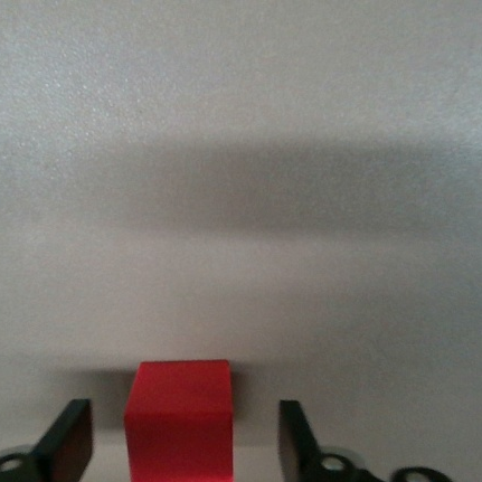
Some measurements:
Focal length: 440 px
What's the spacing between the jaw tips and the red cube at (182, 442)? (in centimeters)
Distance is 2.9 centimeters.
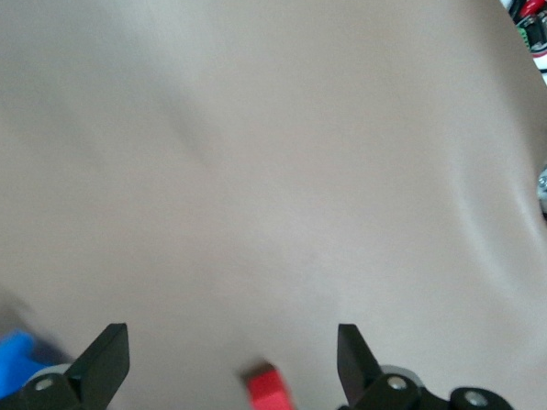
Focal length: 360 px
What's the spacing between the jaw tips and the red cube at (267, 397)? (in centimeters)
Distance is 23.0 centimeters.
